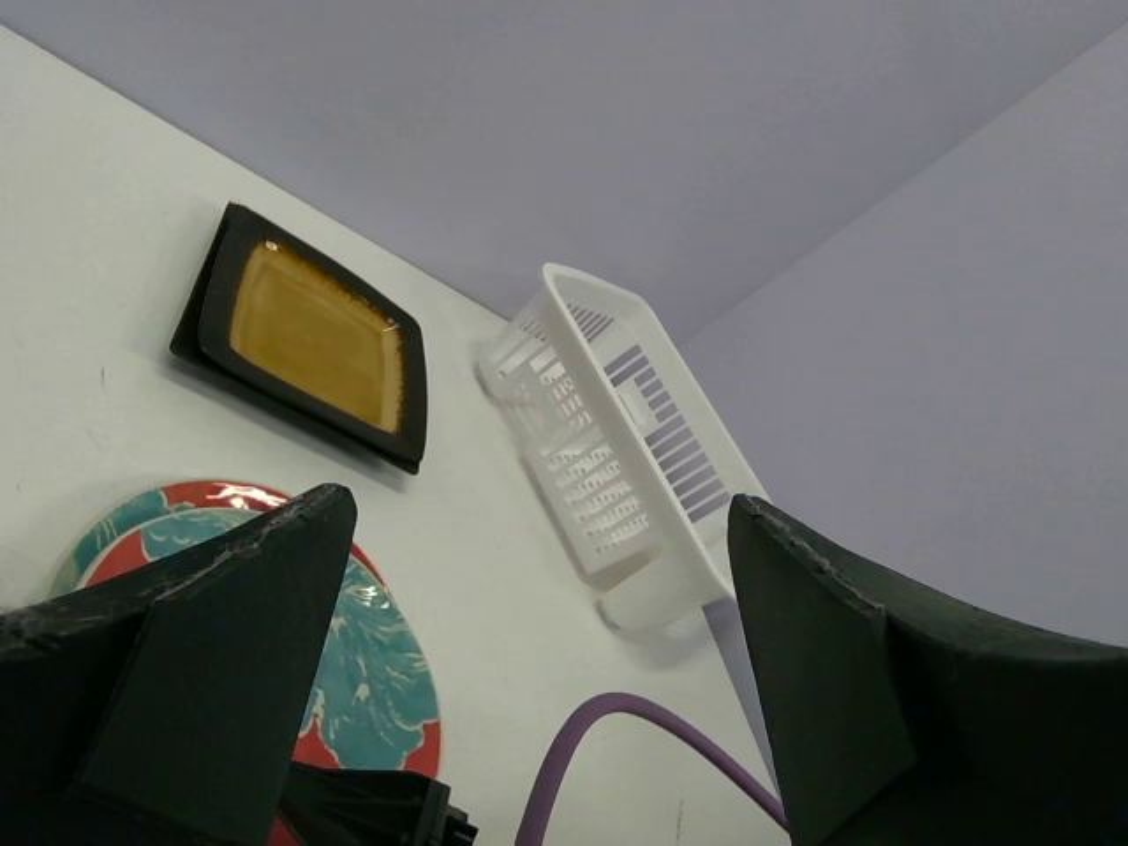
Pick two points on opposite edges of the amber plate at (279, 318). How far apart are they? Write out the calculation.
Actual size ≈ 20.3 cm
Opposite edges: (199, 275), (426, 389)
Apparent size = sqrt((426 - 199)^2 + (389 - 275)^2) = 254 px
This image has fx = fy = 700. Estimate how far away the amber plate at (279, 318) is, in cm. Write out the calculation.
Distance = focal length * actual size / apparent size = 700 * 20.3 / 254 = 55.9 cm
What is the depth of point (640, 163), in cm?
80.5
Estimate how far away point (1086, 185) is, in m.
0.801
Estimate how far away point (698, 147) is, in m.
0.810
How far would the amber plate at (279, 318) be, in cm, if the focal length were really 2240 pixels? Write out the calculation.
Distance = focal length * actual size / apparent size = 2240 * 20.3 / 254 = 179.0 cm
